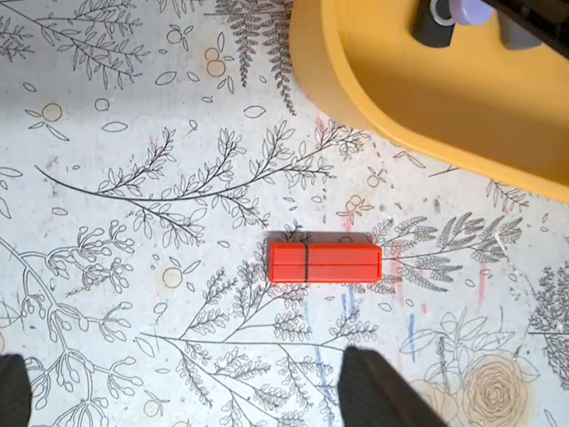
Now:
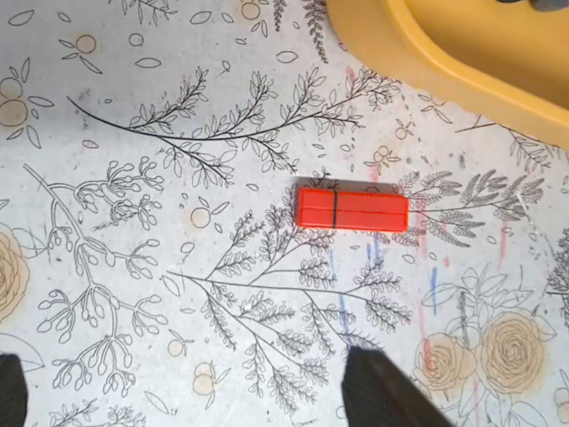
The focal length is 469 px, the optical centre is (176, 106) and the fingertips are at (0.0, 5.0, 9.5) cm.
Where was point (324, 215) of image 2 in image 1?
[295, 270]
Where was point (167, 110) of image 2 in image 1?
[135, 172]
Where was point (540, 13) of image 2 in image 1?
[510, 53]
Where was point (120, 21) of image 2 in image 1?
[85, 87]
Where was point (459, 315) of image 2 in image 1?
[439, 360]
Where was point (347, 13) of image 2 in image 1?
[308, 73]
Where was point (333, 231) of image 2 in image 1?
[307, 284]
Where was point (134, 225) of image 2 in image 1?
[106, 289]
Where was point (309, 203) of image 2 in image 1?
[280, 259]
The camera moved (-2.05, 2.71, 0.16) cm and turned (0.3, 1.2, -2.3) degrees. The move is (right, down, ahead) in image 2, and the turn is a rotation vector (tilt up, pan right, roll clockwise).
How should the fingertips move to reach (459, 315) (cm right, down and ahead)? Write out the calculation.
Same point in image 1: (439, 360)
Lens distortion: small
Corrected for the turn = (439, 360) rotated by (-0.3, -1.2, 2.3) degrees = (417, 370)
Disparity in y = 370 - 315 = 55 px
Pixels from centre = 370 - 106 = 264 px
Depth = (focal length * move down - pixels from centre * move ahead) / disparity = (469 * 2.71 - 264 * 0.16) / 55 = (1270.99 - 42.24) / 55 = 1228.75 / 55 = 22.3 cm
Right of the camera ~ 13.5 cm
Down from the camera ~ 9.3 cm
Offset = (right, down, depth) - fingertips = (13.5, 9.3, 22.3) - (0.0, 5.0, 9.5) = (13.5, 4.3, 12.8) cm
If I closed now, would that point be between the fingertips? no
